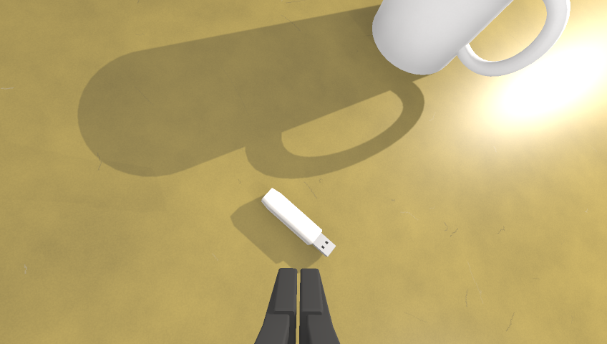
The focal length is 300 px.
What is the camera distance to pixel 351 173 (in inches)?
8.03

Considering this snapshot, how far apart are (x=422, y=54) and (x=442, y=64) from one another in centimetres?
2.5

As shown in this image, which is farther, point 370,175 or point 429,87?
point 429,87

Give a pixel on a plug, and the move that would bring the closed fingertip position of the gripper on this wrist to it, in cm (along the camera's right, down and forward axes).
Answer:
(297, 221), offset (-0.2, -1.3, 7.1)

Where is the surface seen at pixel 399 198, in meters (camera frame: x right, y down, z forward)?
(0.065, 0.018, 0.205)

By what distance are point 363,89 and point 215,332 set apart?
18.4cm

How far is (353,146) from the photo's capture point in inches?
8.25

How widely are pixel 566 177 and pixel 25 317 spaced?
0.359 metres

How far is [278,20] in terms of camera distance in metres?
0.227

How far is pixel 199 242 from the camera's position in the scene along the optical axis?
0.574 ft

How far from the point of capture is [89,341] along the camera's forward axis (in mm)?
153

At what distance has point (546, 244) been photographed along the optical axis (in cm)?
21.6

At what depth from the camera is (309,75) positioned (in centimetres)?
21.9

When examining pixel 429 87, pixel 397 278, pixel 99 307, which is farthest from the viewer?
pixel 429 87

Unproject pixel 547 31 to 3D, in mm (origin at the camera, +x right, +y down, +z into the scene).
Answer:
(136, -78, 169)

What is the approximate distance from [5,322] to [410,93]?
0.907 feet

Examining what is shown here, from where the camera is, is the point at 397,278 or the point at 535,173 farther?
the point at 535,173

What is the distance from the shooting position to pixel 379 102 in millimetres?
223
